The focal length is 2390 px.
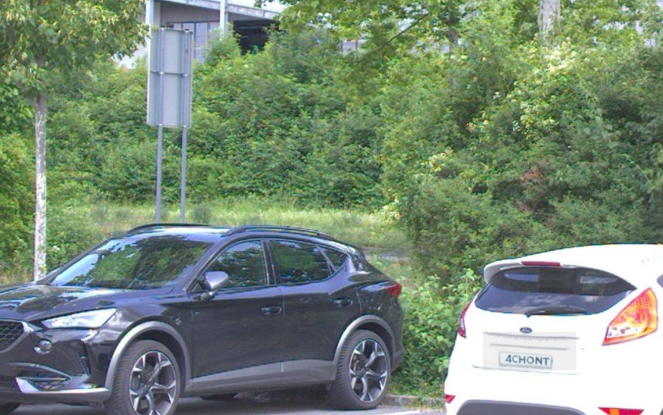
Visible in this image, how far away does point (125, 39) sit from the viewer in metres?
21.1

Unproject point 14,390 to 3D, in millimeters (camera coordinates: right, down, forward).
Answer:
(-2334, 1337, 17620)

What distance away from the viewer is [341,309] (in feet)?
64.0

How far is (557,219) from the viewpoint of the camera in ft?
85.6

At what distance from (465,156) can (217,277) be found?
8.35m

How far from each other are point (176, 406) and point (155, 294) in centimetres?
86

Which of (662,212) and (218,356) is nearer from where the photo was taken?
(218,356)

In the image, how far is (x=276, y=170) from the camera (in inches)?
3088

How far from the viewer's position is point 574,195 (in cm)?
2575

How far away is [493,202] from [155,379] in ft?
28.1

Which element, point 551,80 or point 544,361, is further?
point 551,80

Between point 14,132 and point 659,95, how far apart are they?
32.6 ft

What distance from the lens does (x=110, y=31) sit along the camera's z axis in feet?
67.2

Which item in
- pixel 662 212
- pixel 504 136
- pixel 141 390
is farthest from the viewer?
pixel 504 136

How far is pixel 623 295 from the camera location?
14445 millimetres

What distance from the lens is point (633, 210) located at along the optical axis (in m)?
25.0

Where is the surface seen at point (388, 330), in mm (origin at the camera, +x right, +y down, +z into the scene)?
(480, 1026, 20188)

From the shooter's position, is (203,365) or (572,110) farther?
(572,110)

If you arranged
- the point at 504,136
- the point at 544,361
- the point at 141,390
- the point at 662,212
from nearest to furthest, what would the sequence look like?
the point at 544,361
the point at 141,390
the point at 662,212
the point at 504,136

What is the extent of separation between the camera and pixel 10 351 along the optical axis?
17.6m

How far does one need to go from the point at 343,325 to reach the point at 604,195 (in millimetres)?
6863

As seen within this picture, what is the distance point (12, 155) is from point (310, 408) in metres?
12.5

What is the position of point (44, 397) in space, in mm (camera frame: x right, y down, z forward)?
(-2120, 1391, 17649)
